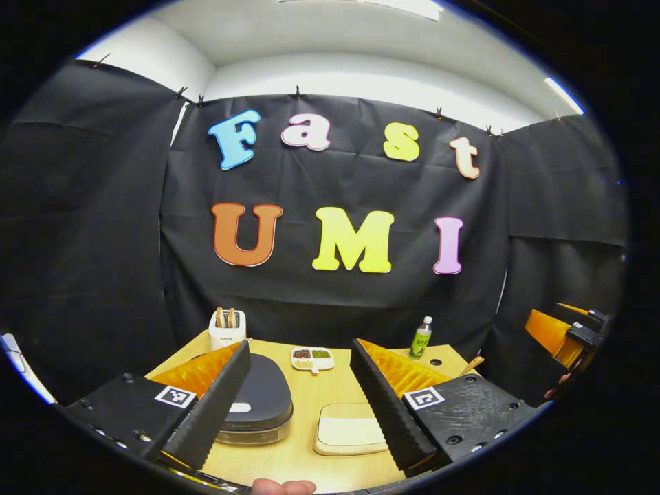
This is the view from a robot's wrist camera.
Looking at the rice cooker located at <258, 402> and point <304, 339>, what sits nearer the lens is the rice cooker located at <258, 402>.
Of the two, point <465, 284> and point <196, 376>, the farther is point <465, 284>.
Measured from the camera, point <394, 138> is 86.2 cm away.
